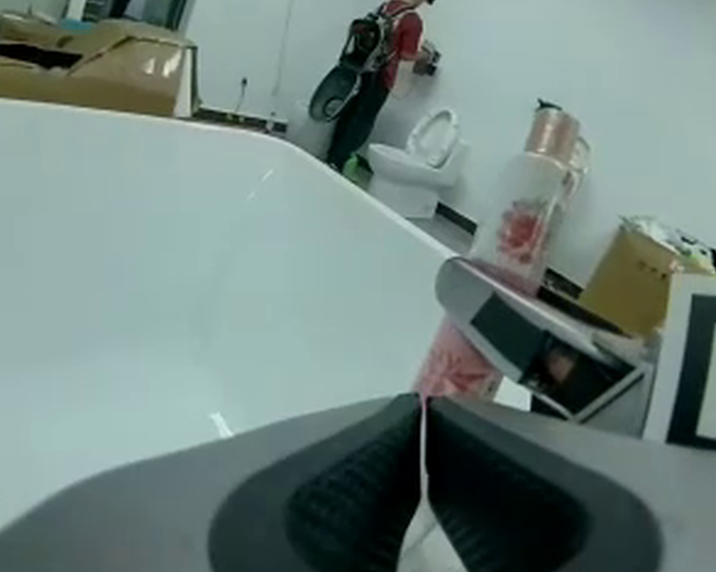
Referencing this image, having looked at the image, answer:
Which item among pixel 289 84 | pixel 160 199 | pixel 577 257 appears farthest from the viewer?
pixel 289 84

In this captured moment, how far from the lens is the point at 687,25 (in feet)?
4.483

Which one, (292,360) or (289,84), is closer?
(292,360)

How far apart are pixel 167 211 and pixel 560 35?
268.1cm

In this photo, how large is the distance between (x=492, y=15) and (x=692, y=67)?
1.525 metres

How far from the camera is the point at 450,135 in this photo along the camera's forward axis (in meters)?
2.323

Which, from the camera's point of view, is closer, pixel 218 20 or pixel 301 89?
pixel 218 20

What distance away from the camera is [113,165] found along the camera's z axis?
58.9 cm

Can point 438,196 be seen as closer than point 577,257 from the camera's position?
No

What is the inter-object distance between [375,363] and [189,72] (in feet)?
5.014

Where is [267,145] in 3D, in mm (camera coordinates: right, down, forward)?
(-208, -306, 784)

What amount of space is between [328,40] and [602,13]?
2.463 metres

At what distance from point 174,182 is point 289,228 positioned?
0.792 feet

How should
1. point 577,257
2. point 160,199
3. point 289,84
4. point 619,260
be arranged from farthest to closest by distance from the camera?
point 289,84, point 577,257, point 619,260, point 160,199

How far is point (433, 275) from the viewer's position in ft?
1.841

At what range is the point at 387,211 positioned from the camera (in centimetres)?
64.6

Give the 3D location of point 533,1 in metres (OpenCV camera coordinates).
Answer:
(1.236, -2.057, 1.981)

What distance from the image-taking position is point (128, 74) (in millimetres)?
1229

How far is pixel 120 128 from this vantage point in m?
0.579

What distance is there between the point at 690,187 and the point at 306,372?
2423 millimetres

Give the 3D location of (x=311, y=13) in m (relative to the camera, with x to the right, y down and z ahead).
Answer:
(-0.510, -2.446, 2.827)

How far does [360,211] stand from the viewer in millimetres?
658

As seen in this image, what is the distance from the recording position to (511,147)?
2.393 m
